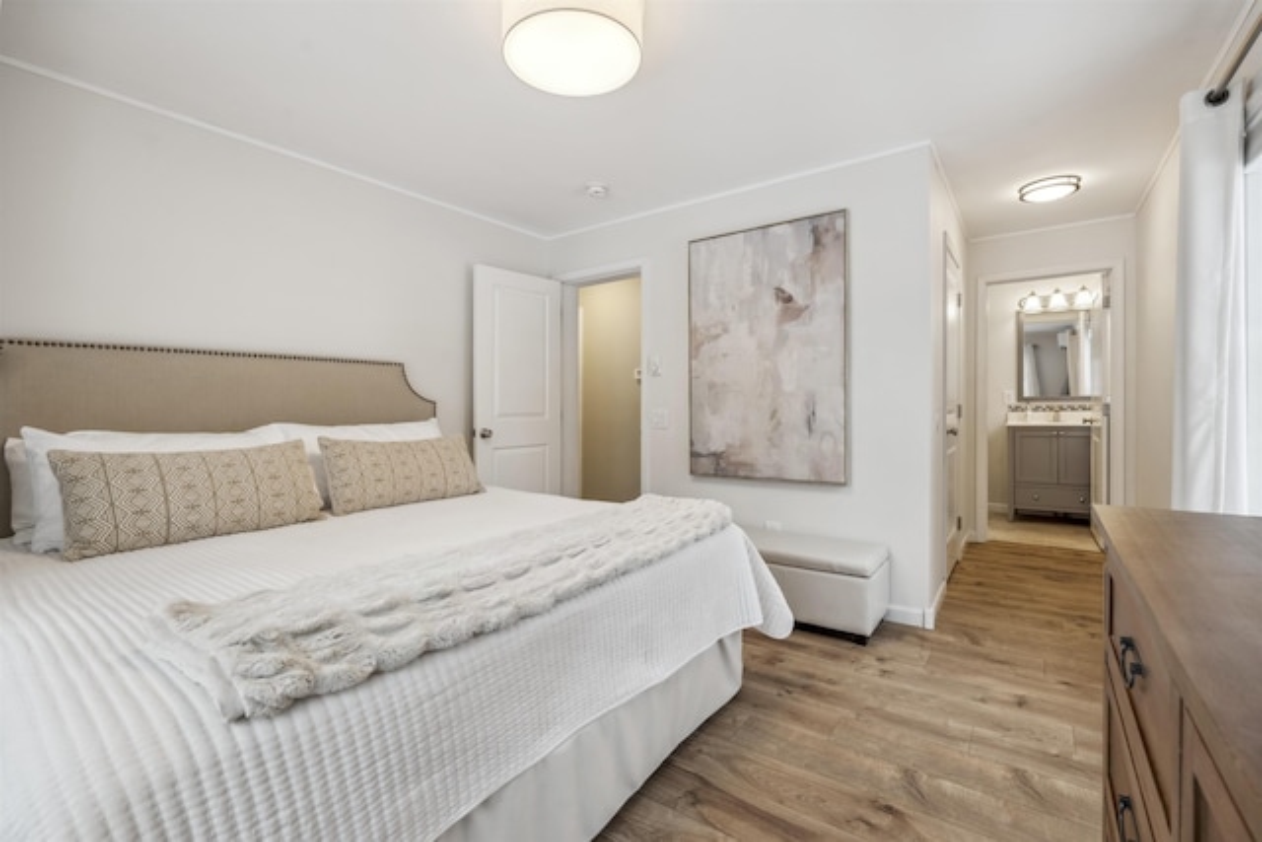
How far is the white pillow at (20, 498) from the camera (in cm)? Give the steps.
Edges: (15, 437), (25, 546)
Actual size ≈ 36.4 cm
Size in pixels = √((25 - 15)² + (546 - 437)²) = 109 px
Focal length ≈ 570 px
Distance = focal length × actual size / size in pixels = 570 × 36.4 / 109 = 190.3 cm
